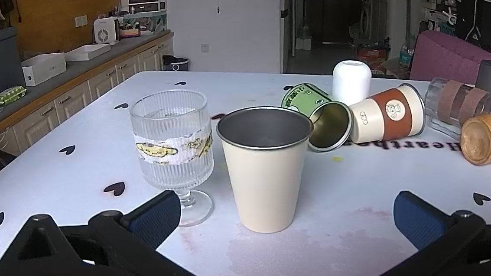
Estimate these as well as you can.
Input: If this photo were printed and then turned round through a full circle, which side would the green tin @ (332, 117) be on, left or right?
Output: Right
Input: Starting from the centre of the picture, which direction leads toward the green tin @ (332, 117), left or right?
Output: Right
